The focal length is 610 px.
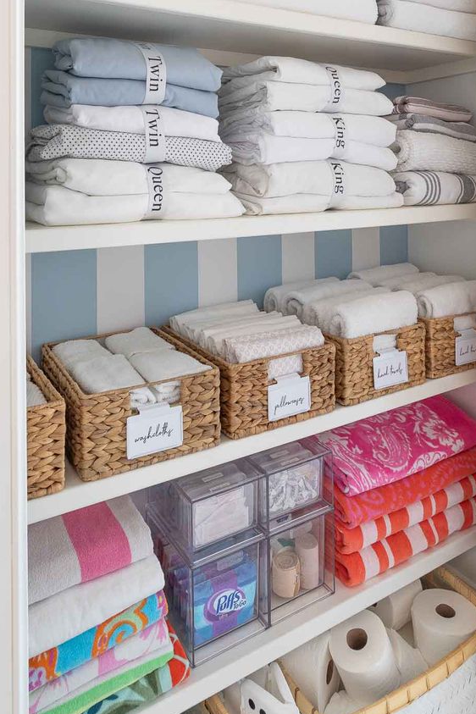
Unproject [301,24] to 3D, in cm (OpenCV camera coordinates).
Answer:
(10, -54, 96)

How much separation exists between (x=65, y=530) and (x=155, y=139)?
2.05 ft

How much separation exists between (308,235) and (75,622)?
0.96 metres

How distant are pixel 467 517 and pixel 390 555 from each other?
0.26 metres

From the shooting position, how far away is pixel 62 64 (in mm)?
886

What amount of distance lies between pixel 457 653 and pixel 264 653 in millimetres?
428

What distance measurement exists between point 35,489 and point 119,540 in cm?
21

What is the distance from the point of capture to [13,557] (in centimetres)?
67

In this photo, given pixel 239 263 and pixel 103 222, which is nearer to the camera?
pixel 103 222

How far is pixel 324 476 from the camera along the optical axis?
1239mm

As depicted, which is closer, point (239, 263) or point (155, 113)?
point (155, 113)

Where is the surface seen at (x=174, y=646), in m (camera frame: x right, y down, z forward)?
(-0.11, 0.48, 1.04)

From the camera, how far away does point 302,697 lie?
3.77 ft

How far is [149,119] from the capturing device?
0.88m

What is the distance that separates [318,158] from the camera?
42.2 inches

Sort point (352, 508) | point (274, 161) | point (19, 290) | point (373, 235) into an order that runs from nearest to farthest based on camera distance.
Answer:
point (19, 290), point (274, 161), point (352, 508), point (373, 235)

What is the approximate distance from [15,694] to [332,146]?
94 centimetres

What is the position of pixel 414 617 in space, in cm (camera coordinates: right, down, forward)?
(39, 57, 135)

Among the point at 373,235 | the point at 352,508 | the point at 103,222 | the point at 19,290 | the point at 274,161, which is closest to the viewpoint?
the point at 19,290

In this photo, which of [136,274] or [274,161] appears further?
[136,274]

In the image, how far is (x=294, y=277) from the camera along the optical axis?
1.44 m

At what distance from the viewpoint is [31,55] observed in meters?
1.04

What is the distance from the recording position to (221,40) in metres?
1.08
